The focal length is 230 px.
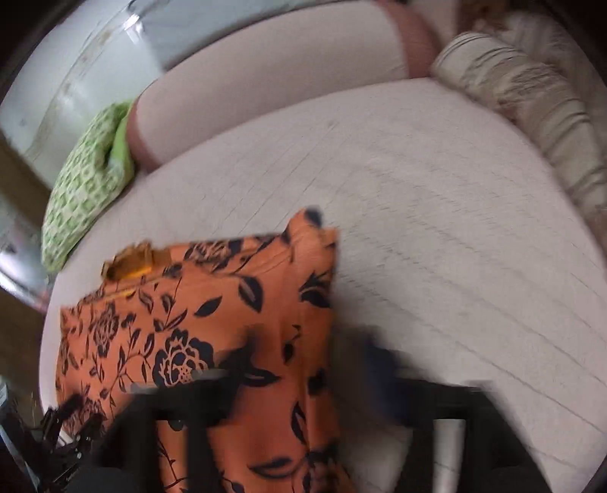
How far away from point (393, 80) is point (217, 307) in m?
0.48

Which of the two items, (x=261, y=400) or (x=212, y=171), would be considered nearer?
(x=261, y=400)

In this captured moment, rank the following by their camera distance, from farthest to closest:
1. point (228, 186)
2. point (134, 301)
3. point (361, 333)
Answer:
point (228, 186), point (134, 301), point (361, 333)

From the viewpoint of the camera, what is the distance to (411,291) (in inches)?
5.58

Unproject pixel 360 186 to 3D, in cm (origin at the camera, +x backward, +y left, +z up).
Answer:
(-20.1, -4.8, 7.0)

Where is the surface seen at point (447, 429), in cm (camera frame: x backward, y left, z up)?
(-9.1, -8.1, -9.7)

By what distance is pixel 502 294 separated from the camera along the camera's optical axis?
0.385ft

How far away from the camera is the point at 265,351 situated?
126 mm

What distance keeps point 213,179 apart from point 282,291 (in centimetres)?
23.3

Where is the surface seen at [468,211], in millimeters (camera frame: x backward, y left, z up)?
(-155, -132, 43)

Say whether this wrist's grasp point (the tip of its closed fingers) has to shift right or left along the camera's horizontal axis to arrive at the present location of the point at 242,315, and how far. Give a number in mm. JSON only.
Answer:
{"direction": "left", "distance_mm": 43}

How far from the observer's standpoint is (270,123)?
13.39 inches

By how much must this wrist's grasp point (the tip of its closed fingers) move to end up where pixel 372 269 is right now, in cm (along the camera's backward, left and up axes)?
(-2.9, -4.4, 3.3)

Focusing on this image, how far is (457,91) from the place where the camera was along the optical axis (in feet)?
0.84

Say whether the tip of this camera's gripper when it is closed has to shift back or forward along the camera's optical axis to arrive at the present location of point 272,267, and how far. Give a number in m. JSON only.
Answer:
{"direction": "forward", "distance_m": 0.026}

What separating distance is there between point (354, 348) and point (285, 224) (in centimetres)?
12.3

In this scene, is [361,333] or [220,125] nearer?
[361,333]

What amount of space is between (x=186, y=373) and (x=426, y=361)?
0.16m

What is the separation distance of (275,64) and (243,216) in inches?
13.62

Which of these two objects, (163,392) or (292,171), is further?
(292,171)

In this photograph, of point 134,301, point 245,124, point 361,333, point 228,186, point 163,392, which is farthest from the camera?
point 245,124

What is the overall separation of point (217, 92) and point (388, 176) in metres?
0.41

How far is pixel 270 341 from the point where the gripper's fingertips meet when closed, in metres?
0.02

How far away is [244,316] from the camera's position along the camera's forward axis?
5.70 inches

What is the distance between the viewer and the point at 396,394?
7.2cm

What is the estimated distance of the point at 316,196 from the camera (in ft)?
0.69

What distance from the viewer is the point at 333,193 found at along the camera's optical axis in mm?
207
